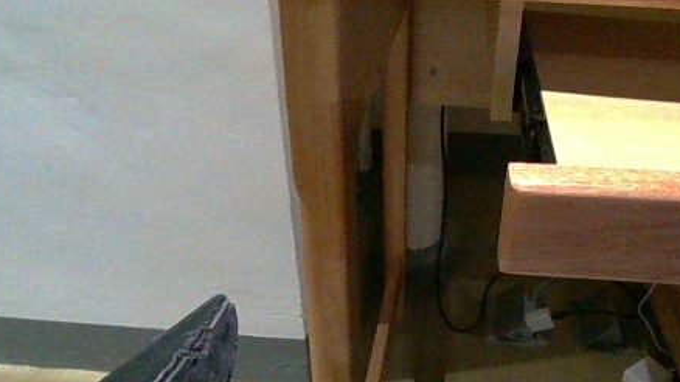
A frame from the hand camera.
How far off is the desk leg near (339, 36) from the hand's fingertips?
approx. 30 centimetres
